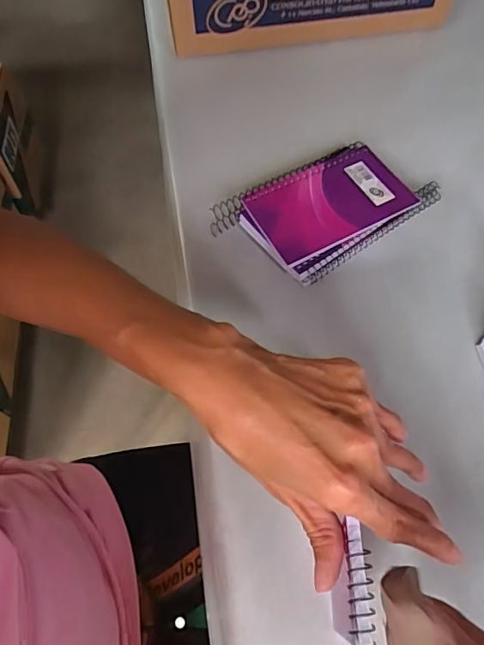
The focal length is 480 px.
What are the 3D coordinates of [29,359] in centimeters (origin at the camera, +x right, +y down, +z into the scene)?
(-54.7, 9.6, 124.2)

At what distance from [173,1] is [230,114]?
167mm

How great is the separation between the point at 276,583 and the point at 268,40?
0.543 m

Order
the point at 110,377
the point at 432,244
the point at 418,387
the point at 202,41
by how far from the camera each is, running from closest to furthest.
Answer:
the point at 418,387 → the point at 432,244 → the point at 202,41 → the point at 110,377

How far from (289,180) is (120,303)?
0.741 ft

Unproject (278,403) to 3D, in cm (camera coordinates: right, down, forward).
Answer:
(1.8, 3.9, 23.3)

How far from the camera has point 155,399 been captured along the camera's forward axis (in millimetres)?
1267

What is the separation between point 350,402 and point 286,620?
15.0cm

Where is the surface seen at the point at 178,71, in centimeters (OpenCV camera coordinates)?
(-7.4, -28.9, 55.5)

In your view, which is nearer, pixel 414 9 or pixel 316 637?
pixel 316 637

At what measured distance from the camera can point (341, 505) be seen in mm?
220

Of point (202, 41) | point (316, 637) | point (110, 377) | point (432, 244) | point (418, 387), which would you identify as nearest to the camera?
point (316, 637)

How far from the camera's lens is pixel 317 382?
0.804 ft

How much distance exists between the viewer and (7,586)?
290 mm

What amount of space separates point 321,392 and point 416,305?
7.94 inches

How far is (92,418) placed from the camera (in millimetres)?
1266

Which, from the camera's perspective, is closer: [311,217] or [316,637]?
[316,637]

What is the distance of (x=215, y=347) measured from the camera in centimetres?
24.6

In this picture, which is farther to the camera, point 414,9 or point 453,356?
point 414,9

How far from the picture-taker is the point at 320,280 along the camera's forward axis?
405mm

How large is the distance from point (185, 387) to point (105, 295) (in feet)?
0.240

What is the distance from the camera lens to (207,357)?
0.243 meters

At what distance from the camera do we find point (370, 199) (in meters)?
0.419
